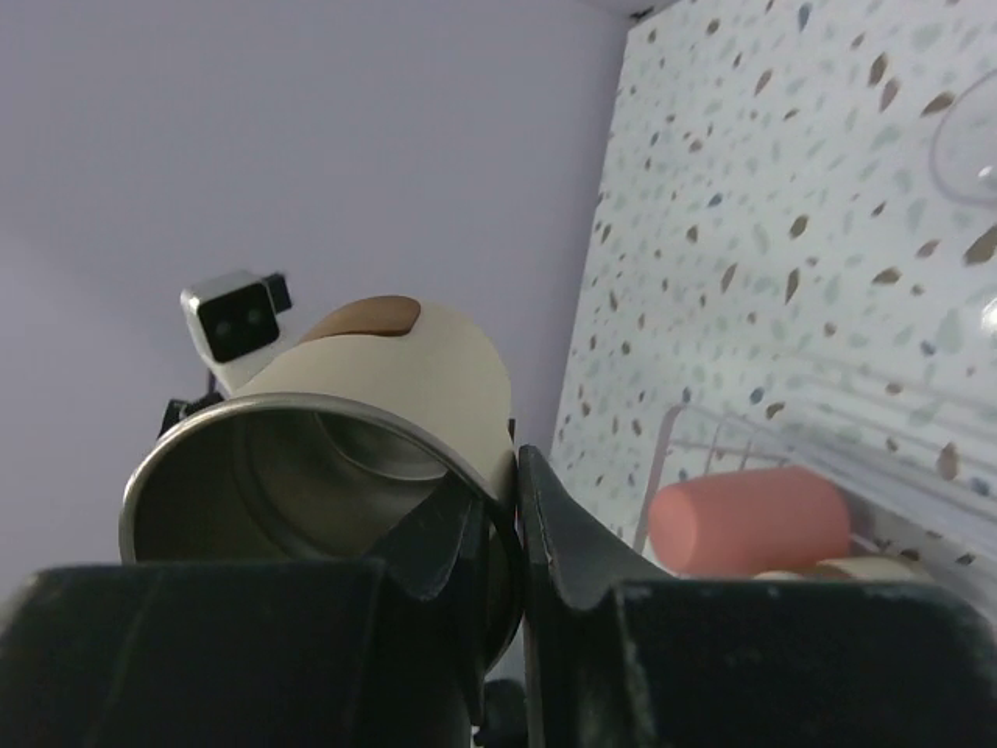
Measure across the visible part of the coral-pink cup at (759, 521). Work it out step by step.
Physical size: about 12.3 cm
Opposite edges: (648, 535), (846, 511)
Size in pixels = sqrt((846 - 648)^2 + (535 - 511)^2) = 199 px
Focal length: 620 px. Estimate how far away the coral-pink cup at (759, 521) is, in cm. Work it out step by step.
Depth = focal length * physical size / size in pixels = 620 * 12.3 / 199 = 38.3 cm
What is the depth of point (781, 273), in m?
0.481
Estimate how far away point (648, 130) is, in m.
0.675
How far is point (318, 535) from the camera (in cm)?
16.2
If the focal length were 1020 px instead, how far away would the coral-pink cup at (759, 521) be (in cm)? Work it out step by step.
Depth = focal length * physical size / size in pixels = 1020 * 12.3 / 199 = 63.0 cm
